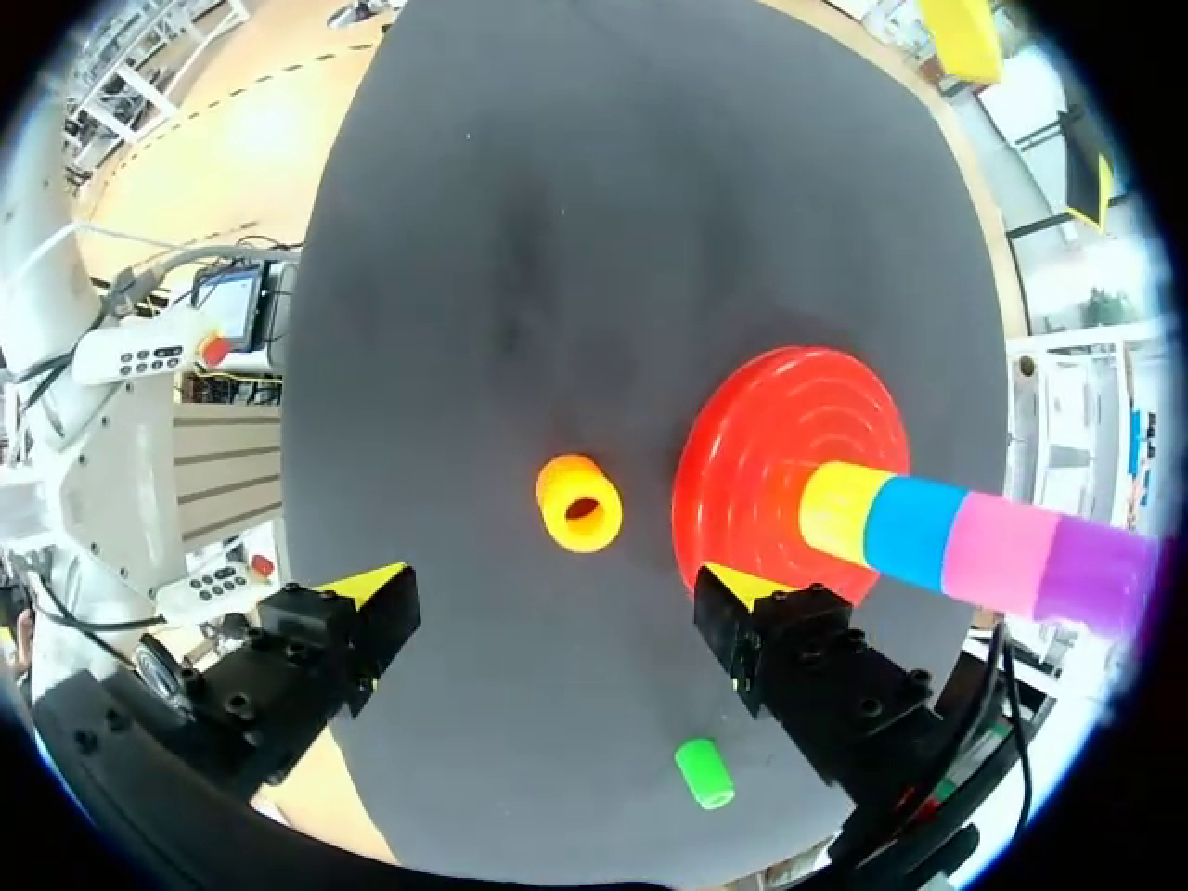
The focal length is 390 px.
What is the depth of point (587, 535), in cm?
13.3
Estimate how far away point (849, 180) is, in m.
0.196
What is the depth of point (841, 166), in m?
0.195
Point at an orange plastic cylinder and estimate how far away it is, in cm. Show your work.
Pixel: (580, 502)
Edges: (544, 520), (613, 486)
Size in pixels = √((613 − 544)² + (520 − 486)²) = 77 px
Actual size ≈ 2.7 cm
Distance = focal length × actual size ÷ size in pixels = 390 × 2.7 ÷ 77 = 13.7 cm
